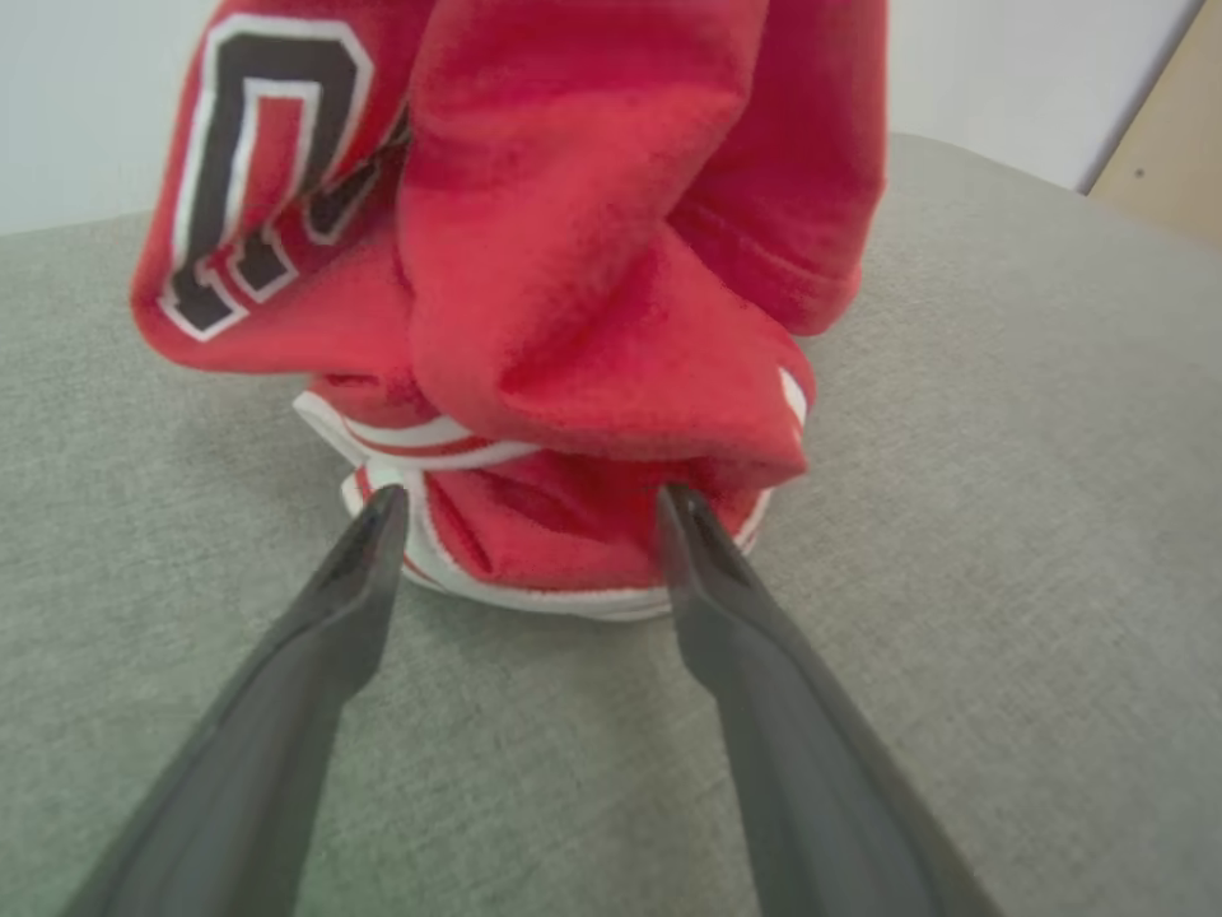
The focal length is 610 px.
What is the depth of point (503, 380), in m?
0.08
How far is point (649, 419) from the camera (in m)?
0.09
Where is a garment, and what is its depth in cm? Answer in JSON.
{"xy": [517, 201], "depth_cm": 8.9}
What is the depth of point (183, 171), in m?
0.10
